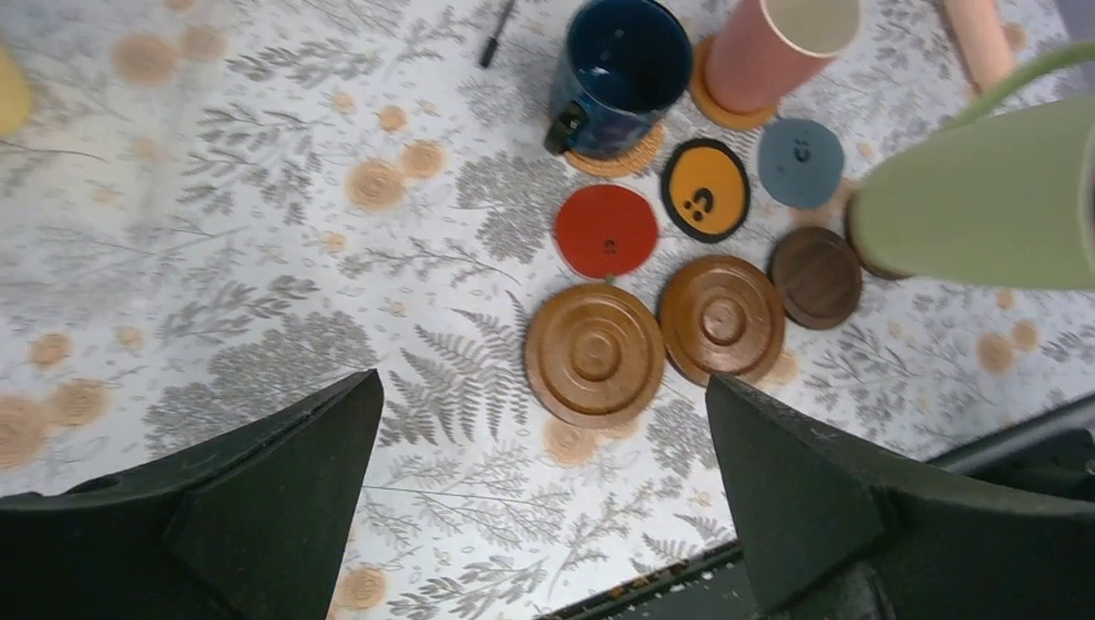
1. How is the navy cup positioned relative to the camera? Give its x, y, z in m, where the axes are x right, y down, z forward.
(0.058, -0.198, 0.425)
